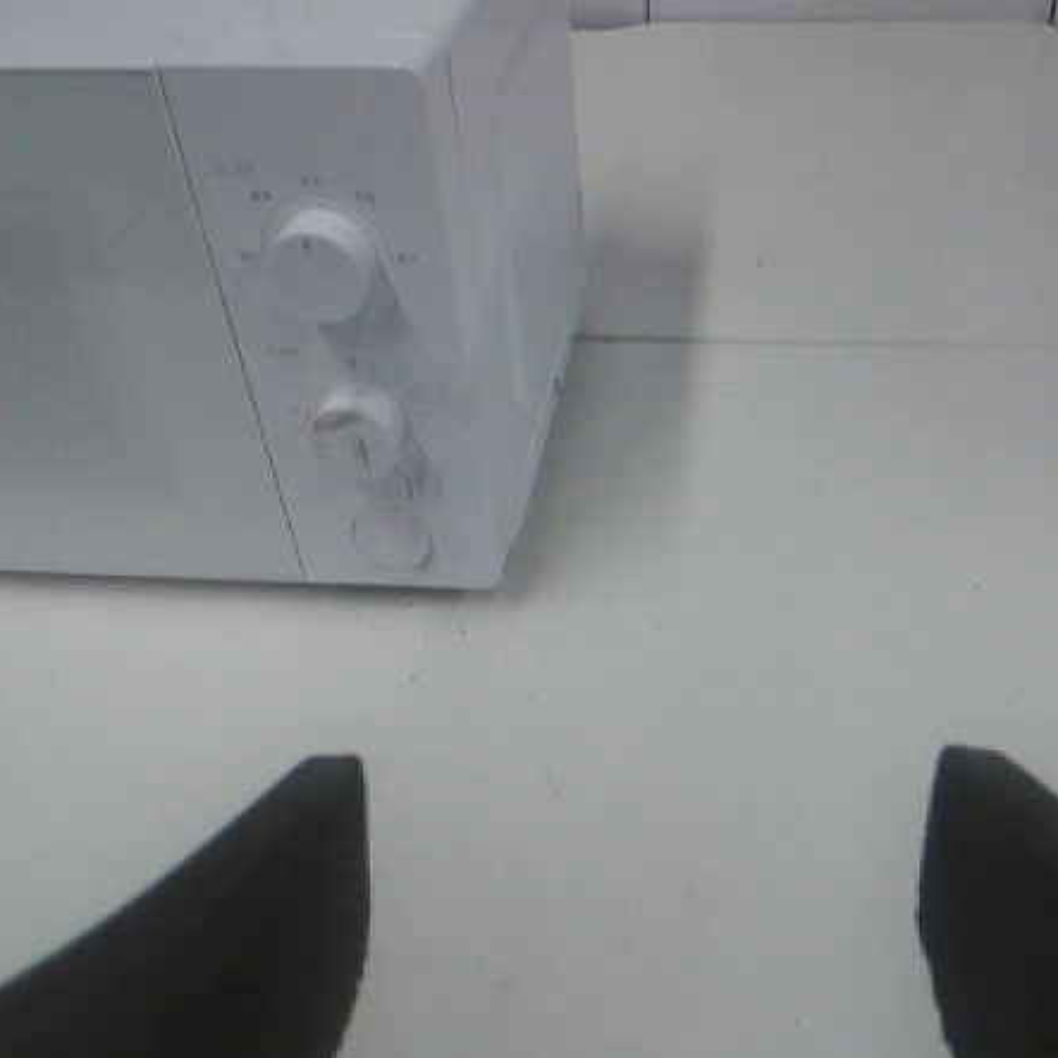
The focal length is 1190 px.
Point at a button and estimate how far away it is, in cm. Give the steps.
Pixel: (390, 536)
Opposite edges: (354, 539), (431, 539)
Apparent size = 431 − 354 = 77 px
Physical size ≈ 3.5 cm
Distance from the camera = focal length × physical size / apparent size = 1190 × 3.5 / 77 = 54.1 cm
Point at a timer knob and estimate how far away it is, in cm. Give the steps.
Pixel: (321, 251)
Opposite edges: (294, 309), (348, 216)
Apparent size = √((348 − 294)² + (309 − 216)²) = 108 px
Physical size ≈ 4.0 cm
Distance from the camera = focal length × physical size / apparent size = 1190 × 4.0 / 108 = 44.1 cm
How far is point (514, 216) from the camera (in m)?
0.547
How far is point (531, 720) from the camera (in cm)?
50.6
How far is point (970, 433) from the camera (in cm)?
65.2
